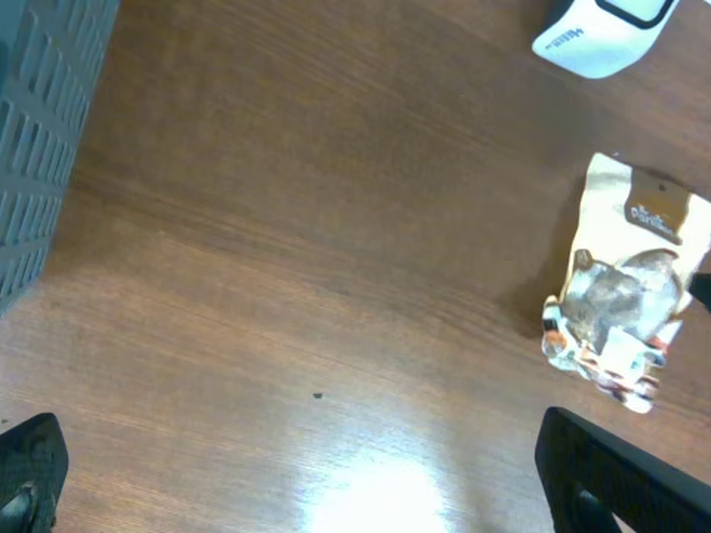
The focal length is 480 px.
Measured from the camera, the packet at pixel 645,237 is 0.491 meters away.
Taking its longest dimension, the packet at pixel 645,237 measures about 0.229 meters.
The camera is separated from the white scanner at pixel 602,31 by 0.418 meters.
